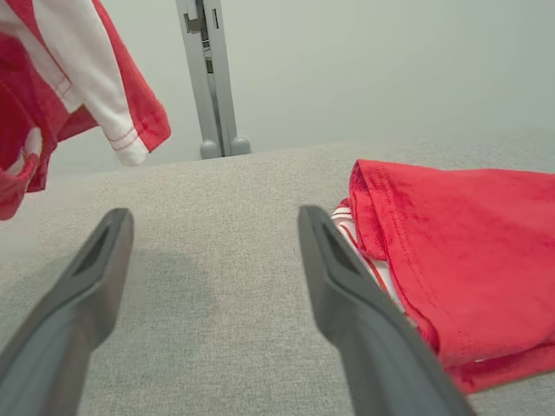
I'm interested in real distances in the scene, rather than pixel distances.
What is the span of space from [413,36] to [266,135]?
333 mm

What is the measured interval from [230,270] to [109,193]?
0.206 meters

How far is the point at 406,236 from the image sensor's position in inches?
13.14

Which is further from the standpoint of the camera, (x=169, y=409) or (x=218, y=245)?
(x=218, y=245)

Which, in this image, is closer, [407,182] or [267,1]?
[407,182]

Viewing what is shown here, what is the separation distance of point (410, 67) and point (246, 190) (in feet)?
1.819

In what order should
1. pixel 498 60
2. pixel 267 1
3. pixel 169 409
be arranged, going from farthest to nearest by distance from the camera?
pixel 498 60 > pixel 267 1 > pixel 169 409

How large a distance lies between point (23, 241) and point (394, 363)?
0.414 meters

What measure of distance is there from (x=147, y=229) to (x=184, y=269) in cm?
7.3

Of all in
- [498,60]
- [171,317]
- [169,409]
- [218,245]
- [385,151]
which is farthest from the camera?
[498,60]

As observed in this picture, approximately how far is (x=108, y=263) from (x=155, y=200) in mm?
364

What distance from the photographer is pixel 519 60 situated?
0.852 meters

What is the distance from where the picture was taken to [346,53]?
821mm

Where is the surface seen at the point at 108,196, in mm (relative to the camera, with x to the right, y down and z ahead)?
(-192, -13, 454)

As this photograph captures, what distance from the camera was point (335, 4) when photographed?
30.34 inches

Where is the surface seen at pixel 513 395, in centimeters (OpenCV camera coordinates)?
(12.7, 10.2, 25.7)

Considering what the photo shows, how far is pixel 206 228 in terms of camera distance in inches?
15.19

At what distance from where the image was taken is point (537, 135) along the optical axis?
0.537 meters

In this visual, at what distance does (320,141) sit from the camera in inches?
36.01

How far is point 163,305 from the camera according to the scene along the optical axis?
0.309 meters

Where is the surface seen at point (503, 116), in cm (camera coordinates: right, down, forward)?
(44.0, -18.2, 90.2)

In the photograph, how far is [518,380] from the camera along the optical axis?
0.263 meters

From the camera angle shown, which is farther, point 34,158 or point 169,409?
point 169,409
